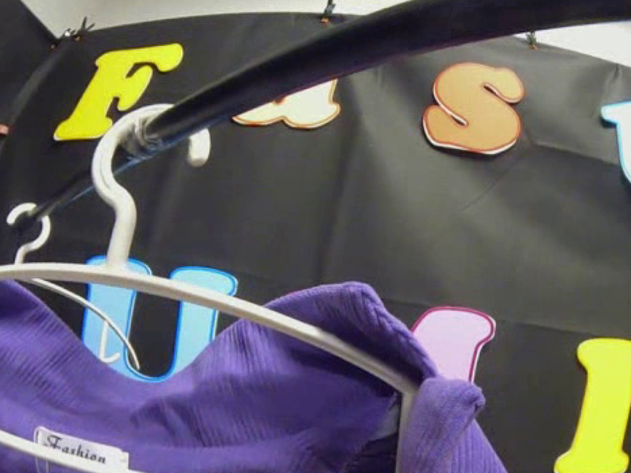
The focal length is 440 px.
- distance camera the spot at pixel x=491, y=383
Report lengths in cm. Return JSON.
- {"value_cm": 60.8}
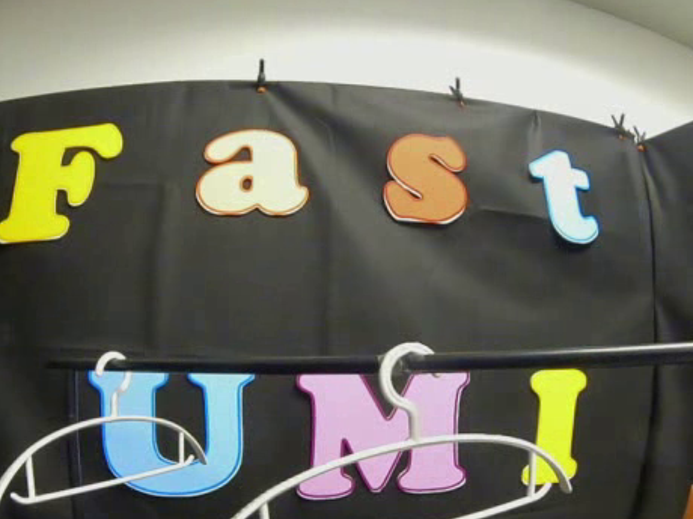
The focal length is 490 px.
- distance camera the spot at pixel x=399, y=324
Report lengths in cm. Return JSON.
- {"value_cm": 98.1}
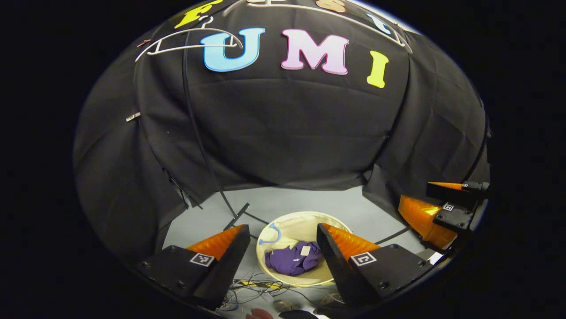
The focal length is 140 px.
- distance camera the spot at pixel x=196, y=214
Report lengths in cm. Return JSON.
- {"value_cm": 109.7}
